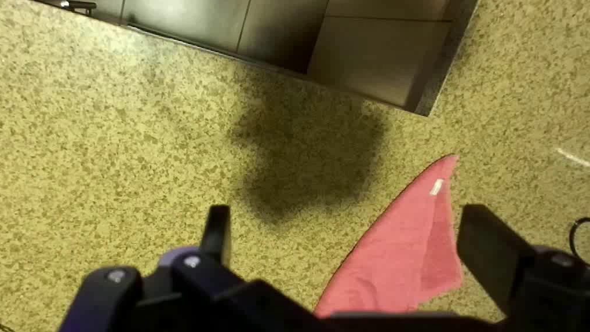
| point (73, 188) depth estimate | 20.0 inches |
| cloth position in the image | (393, 255) |
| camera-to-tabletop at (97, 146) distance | 19.6 inches |
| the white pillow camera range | Not visible |
